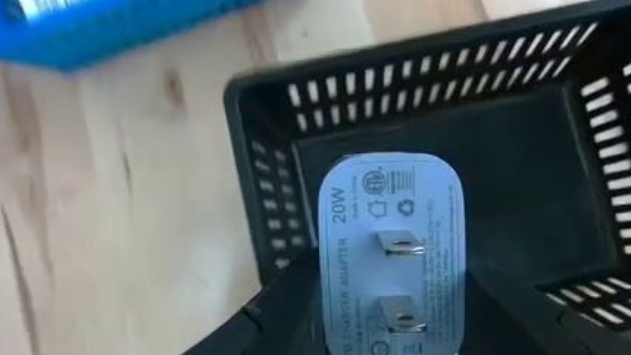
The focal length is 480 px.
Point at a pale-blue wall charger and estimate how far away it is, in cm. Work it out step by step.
Location: (390, 268)
Endpoints: (319, 266), (465, 261)
Size in the image = sqrt((465 - 319)^2 + (266 - 261)^2) = 146 px
Real size: about 2.8 cm
Distance = focal length * real size / size in the image = 480 * 2.8 / 146 = 9.2 cm
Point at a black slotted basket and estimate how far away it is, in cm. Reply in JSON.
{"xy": [619, 122], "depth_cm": 19.2}
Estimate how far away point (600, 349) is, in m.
0.063
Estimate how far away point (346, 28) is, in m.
0.217
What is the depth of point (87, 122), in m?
0.209
